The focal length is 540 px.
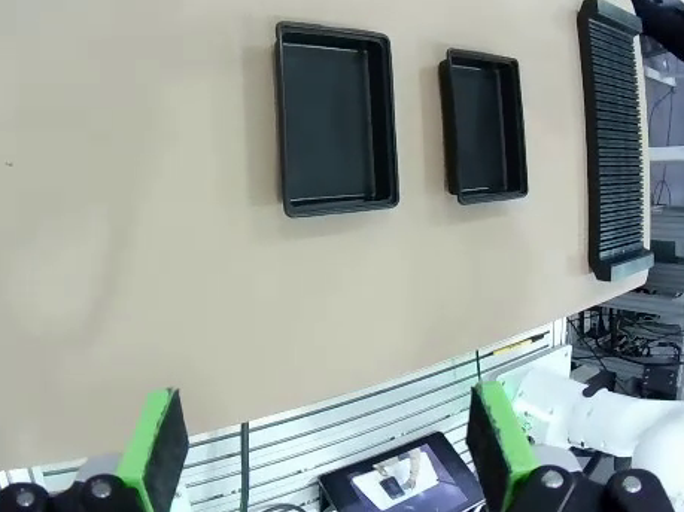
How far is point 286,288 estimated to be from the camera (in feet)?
1.79

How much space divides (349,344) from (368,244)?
4.49 inches

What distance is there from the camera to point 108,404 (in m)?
0.46

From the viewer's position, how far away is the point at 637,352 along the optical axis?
8.631ft

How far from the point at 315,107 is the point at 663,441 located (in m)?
0.71

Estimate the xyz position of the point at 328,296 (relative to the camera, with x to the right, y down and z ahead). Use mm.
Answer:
(-14, 44, 576)

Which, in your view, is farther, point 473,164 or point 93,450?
point 473,164

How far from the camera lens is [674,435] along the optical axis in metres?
0.70

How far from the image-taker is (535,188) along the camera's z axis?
2.480 feet

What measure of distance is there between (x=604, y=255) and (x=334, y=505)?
23.48 inches

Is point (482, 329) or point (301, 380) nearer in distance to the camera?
point (301, 380)

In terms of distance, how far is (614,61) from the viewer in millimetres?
831

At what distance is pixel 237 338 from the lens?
1.716 ft

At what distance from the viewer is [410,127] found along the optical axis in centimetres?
61.4

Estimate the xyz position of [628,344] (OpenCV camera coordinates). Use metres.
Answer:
(1.408, 0.446, 2.369)

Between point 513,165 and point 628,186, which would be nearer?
point 513,165

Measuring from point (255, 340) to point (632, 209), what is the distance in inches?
29.31
